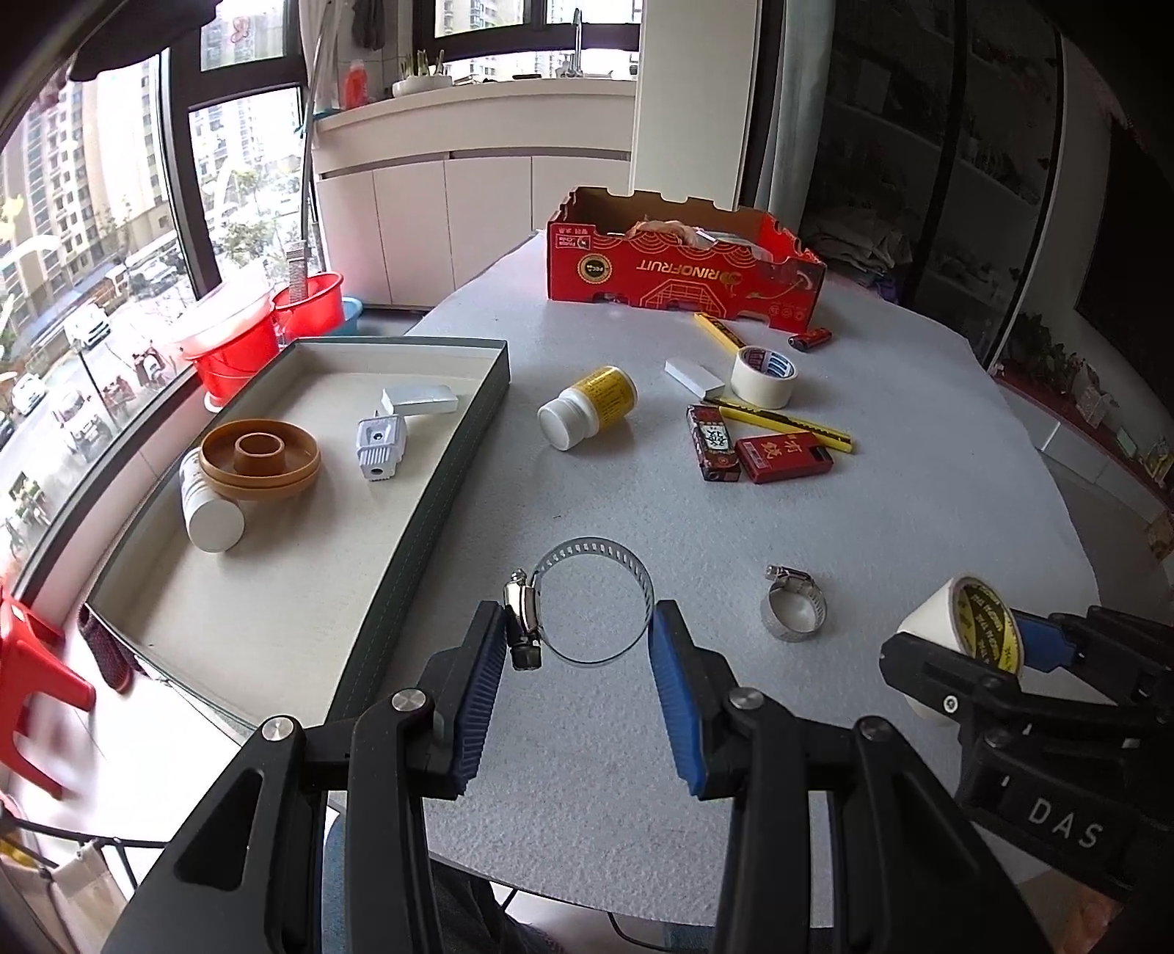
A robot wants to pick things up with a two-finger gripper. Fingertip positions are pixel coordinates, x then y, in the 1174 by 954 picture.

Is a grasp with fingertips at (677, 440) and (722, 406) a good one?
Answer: No

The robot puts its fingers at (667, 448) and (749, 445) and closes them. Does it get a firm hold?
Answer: No

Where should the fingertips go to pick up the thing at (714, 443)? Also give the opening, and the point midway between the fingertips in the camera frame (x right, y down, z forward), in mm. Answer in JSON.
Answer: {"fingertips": [[682, 407], [731, 492]], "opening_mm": 87, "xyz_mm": [87, -37, 294]}

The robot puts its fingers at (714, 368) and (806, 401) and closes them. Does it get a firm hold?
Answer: Yes

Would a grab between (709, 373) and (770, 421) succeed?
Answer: No

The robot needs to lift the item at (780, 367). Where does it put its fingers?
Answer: [[720, 368], [801, 399]]

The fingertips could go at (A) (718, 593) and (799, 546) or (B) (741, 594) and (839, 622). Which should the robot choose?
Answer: B

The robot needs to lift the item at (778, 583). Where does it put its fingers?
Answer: [[745, 566], [831, 643]]

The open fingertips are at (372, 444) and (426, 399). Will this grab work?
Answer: No

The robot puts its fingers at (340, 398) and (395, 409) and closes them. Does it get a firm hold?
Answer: No

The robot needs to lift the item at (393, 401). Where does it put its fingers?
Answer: [[365, 415], [434, 439]]

